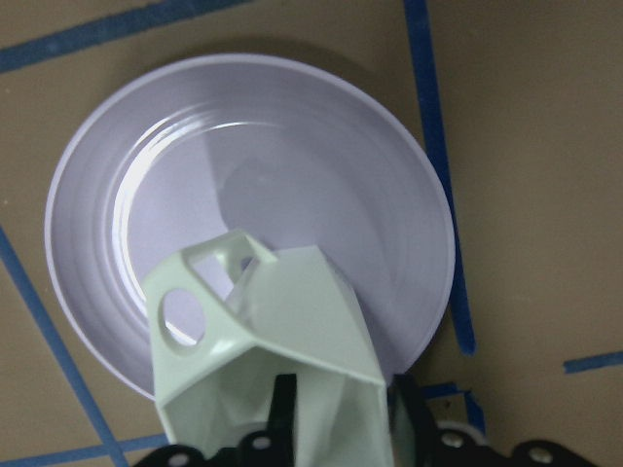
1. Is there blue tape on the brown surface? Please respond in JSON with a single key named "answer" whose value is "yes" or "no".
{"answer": "yes"}
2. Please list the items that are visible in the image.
A pale plate, a whitish angular hollow object, strips of blue tape, a brown surface and dark gripper fingers are visible.
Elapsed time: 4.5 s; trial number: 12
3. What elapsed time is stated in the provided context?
4.5 s
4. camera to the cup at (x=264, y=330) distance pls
approx. 0.15 meters
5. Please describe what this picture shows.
A dark gripper is at a pale, angular, hollow object with round holes, which is over a round, light lavender plate on a brown surface marked with blue tape.
